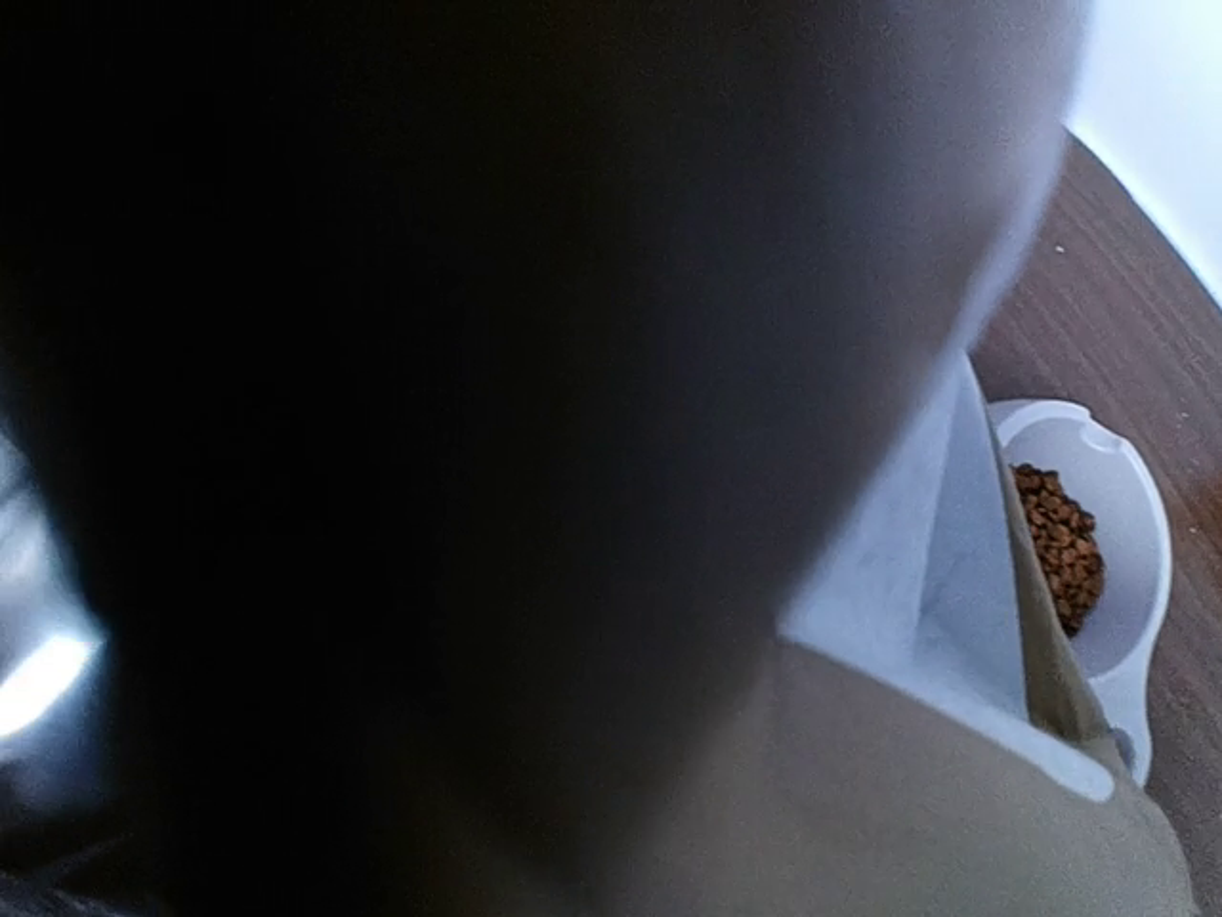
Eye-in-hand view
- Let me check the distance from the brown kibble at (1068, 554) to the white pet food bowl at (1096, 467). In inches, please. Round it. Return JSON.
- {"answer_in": 2}
